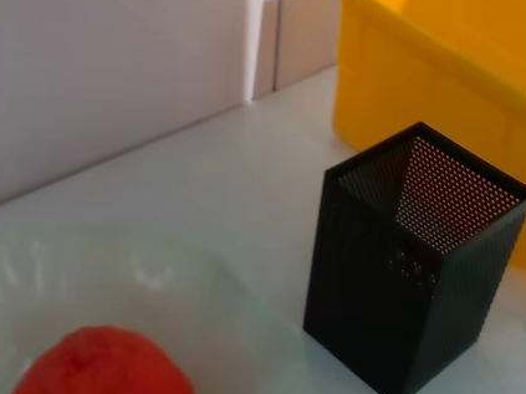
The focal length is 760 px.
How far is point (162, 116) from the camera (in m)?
0.515
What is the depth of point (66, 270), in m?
0.377
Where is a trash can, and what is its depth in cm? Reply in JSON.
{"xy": [521, 92], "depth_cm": 38.7}
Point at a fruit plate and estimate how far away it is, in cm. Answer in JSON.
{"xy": [241, 315], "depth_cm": 36.6}
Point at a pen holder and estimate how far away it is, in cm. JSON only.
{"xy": [415, 260], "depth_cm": 32.3}
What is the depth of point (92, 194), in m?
0.477
